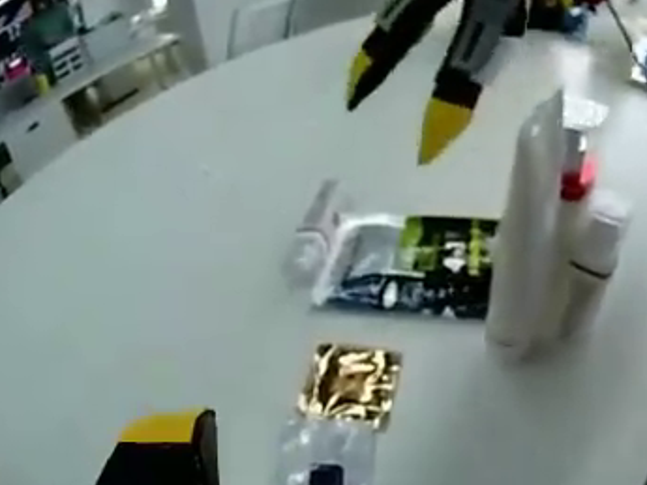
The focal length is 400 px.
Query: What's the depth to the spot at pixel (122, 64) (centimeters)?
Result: ~186.2 centimeters.
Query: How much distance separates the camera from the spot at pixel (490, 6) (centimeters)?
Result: ~19.5 centimeters.
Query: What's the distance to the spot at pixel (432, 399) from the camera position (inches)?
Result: ~9.5 inches.
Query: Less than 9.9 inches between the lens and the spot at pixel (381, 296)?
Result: No.
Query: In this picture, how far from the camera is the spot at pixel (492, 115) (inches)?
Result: ~20.2 inches.
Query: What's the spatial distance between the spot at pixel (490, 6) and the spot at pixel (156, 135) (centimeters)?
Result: ~66.8 centimeters.
